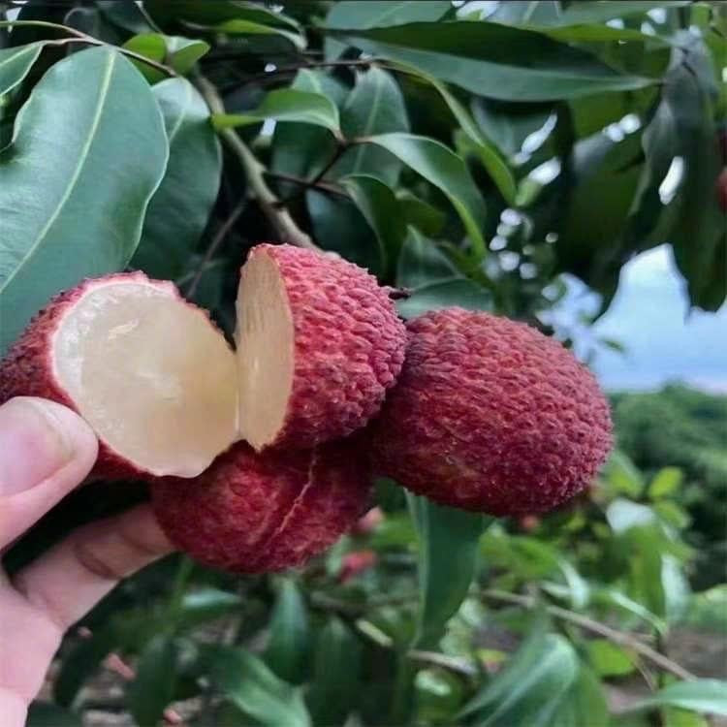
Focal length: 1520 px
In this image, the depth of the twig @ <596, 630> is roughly 66.0 centimetres.
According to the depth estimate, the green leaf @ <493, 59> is 51.3 centimetres from the camera.
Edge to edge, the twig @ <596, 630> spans 0.4 centimetres.
